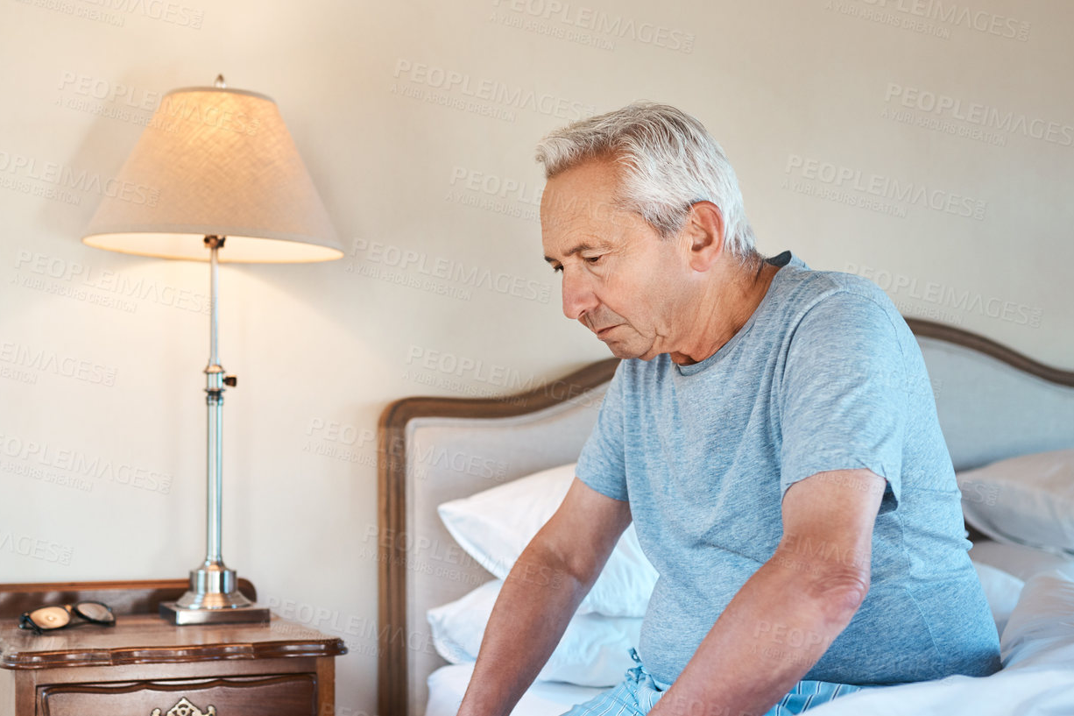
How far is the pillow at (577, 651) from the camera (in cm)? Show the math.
Opposite edges: (428, 612), (630, 650)
Actual span ~ 35.0 cm
Apparent span = sqrt((630 - 428)**2 + (650 - 612)**2) = 206 px
Focal length ~ 1160 px
Depth = focal length * actual span / apparent span = 1160 * 35.0 / 206 = 197.1 cm
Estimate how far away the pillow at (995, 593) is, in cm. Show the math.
Opposite edges: (974, 560), (1000, 632)
Actual span ~ 13.1 cm
Apparent span = sqrt((1000 - 974)**2 + (632 - 560)**2) = 77 px
Depth = focal length * actual span / apparent span = 1160 * 13.1 / 77 = 197.4 cm
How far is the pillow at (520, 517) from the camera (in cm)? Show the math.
Opposite edges: (440, 506), (645, 613)
Actual span ~ 41.3 cm
Apparent span = sqrt((645 - 440)**2 + (613 - 506)**2) = 231 px
Depth = focal length * actual span / apparent span = 1160 * 41.3 / 231 = 207.4 cm
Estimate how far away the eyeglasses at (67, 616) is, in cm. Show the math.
Opposite edges: (19, 621), (113, 612)
Actual span ~ 15.4 cm
Apparent span = sqrt((113 - 19)**2 + (621 - 612)**2) = 94 px
Depth = focal length * actual span / apparent span = 1160 * 15.4 / 94 = 190.0 cm
